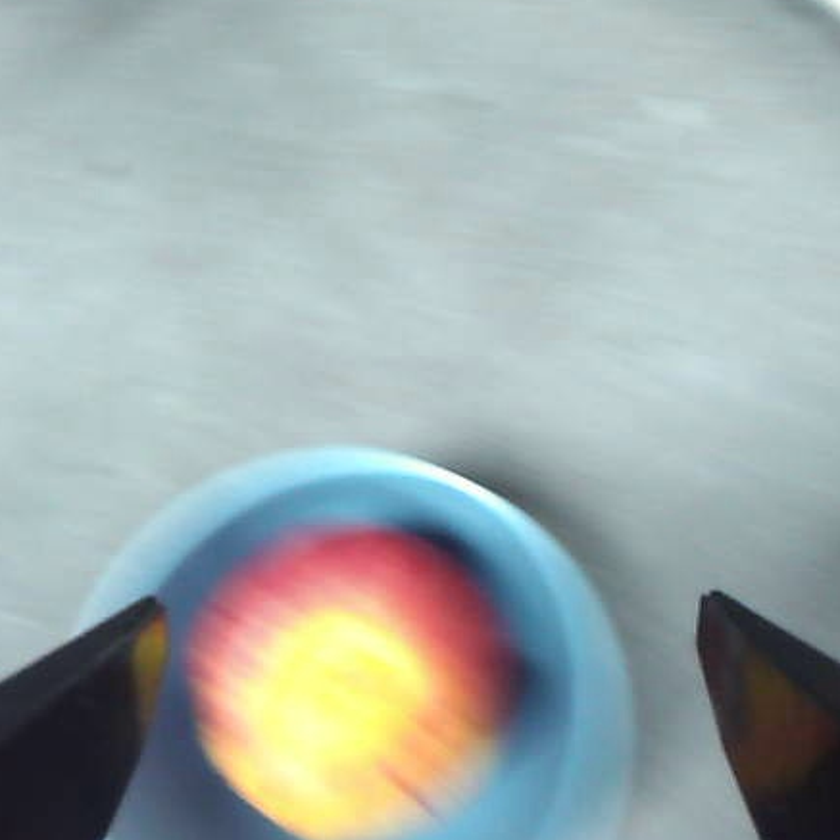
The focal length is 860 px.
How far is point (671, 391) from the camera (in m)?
0.27
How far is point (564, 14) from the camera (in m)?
0.30
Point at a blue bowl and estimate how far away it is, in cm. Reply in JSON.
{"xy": [543, 815], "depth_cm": 21.5}
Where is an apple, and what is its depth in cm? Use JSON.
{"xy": [350, 658], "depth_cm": 19.0}
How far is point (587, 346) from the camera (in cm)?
27.3
